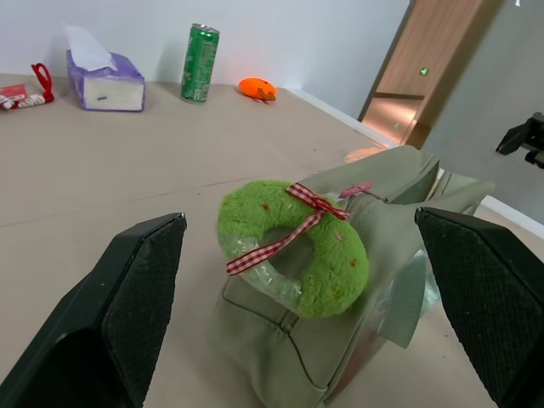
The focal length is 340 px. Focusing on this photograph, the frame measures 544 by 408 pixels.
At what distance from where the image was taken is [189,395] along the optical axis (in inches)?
8.56

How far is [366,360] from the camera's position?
0.28m

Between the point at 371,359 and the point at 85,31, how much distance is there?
618 millimetres

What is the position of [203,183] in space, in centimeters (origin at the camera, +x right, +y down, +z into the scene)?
(-9.1, -3.0, 43.9)

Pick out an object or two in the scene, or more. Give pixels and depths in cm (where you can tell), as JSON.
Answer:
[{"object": "keychain", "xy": [293, 247]}, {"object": "tissue box", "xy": [104, 83], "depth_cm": 50.6}, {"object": "can", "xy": [200, 62], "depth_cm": 62.7}]

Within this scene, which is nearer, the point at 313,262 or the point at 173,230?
the point at 173,230

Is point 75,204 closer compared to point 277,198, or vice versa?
point 277,198

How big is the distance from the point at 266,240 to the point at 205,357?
12.1 centimetres

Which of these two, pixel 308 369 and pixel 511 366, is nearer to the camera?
pixel 511 366

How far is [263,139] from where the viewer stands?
0.62 m

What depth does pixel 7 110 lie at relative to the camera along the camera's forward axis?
1.462 feet

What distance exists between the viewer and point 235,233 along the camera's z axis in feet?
0.56

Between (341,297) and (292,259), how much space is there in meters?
0.03

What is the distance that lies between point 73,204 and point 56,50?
0.38 metres

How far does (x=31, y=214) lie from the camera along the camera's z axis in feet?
1.01

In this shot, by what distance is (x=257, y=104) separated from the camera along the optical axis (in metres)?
0.79

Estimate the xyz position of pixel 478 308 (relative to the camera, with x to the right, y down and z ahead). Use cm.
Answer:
(4.5, 2.3, 7.3)

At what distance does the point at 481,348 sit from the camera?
2.84 inches
